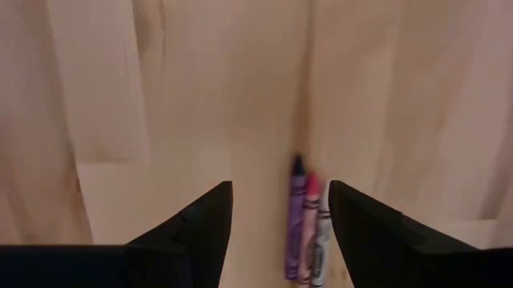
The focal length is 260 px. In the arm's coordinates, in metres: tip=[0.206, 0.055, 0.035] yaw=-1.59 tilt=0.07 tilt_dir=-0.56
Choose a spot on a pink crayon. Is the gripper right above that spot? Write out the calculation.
Pink crayon: pixel (310, 204)
Spot straight below the gripper: (273, 153)
Error right in the image ~ 0.025 m
Error up in the image ~ -0.034 m
Image right, in the arm's axes = (cos(yaw), sin(yaw)) = (cos(-1.59), sin(-1.59)) = (-0.019, -1.000)
Image up, in the arm's axes = (-sin(yaw), cos(yaw)) = (1.000, -0.019)
Move = error right * image right + error up * image up = 0.025 * (-0.019, -1.000) + (-0.034) * (1.000, -0.019) = (-0.034, -0.024) m
New position = tip + move = (0.206, 0.055) + (-0.034, -0.024) = (0.172, 0.031) m
Length of the move = sqrt((-0.034)**2 + (-0.024)**2) = 0.042 m
Lined up (within 0.02 m)? 0.042 >= 0.02, so no
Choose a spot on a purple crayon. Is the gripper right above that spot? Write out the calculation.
Purple crayon: pixel (298, 183)
Spot straight below the gripper: (273, 153)
Error right in the image ~ 0.015 m
Error up in the image ~ -0.019 m
Image right, in the arm's axes = (cos(yaw), sin(yaw)) = (cos(-1.59), sin(-1.59)) = (-0.019, -1.000)
Image up, in the arm's axes = (-sin(yaw), cos(yaw)) = (1.000, -0.019)
Move = error right * image right + error up * image up = 0.015 * (-0.019, -1.000) + (-0.019) * (1.000, -0.019) = (-0.019, -0.015) m
New position = tip + move = (0.206, 0.055) + (-0.019, -0.015) = (0.187, 0.040) m
Length of the move = sqrt((-0.019)**2 + (-0.015)**2) = 0.024 m
Lined up (within 0.02 m)? 0.024 >= 0.02, so no
